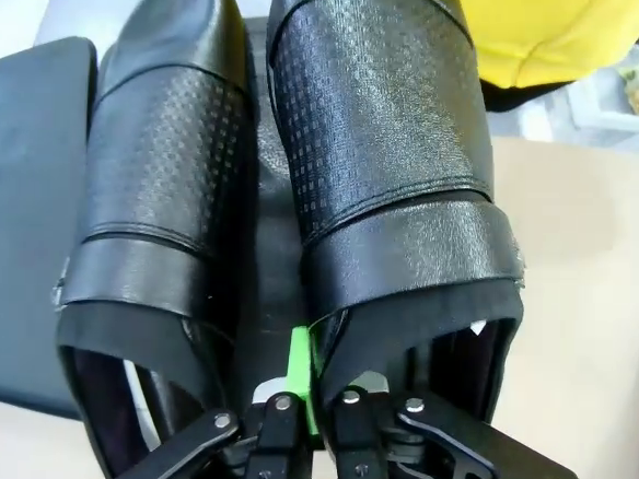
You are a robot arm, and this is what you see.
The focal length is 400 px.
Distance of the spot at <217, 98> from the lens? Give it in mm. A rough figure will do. Approx. 153 millimetres
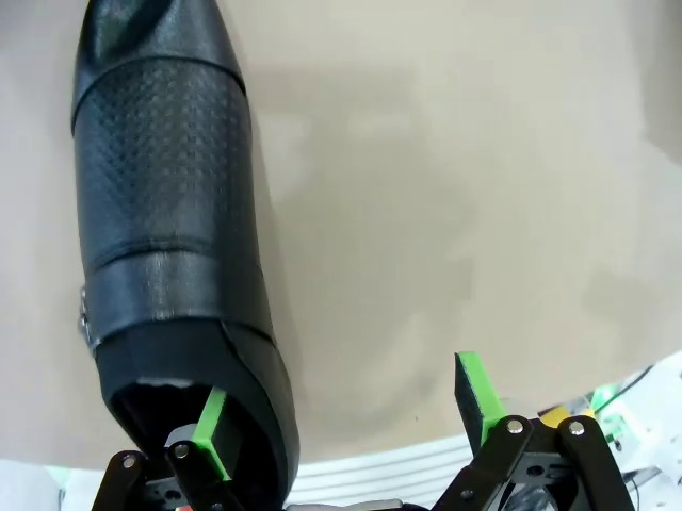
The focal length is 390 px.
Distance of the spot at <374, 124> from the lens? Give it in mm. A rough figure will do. Approx. 181 millimetres
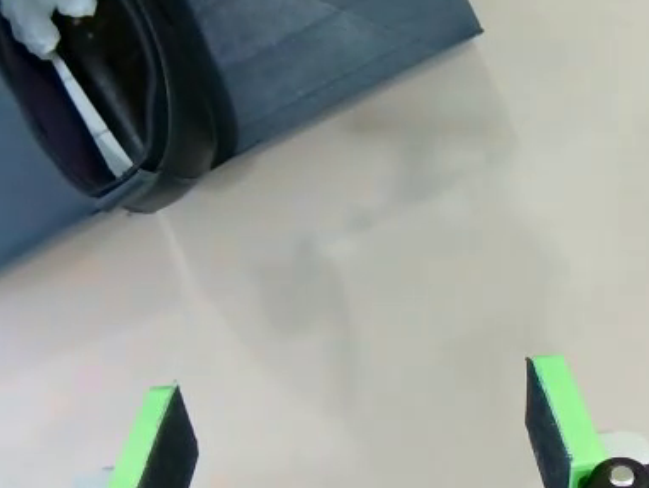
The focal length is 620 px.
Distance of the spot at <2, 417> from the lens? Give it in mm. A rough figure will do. Approx. 429 millimetres
